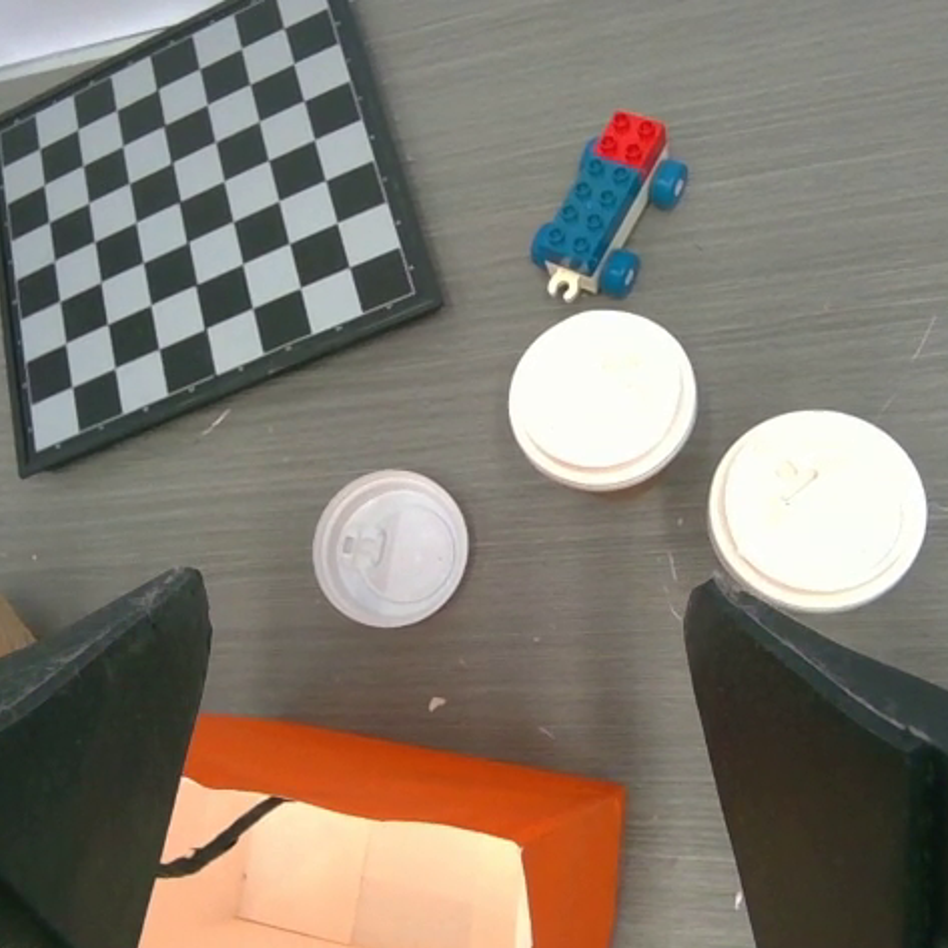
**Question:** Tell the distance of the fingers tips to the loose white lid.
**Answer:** ~372 mm

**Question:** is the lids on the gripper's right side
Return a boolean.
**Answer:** true

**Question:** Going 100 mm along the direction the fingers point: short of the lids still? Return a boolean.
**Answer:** true

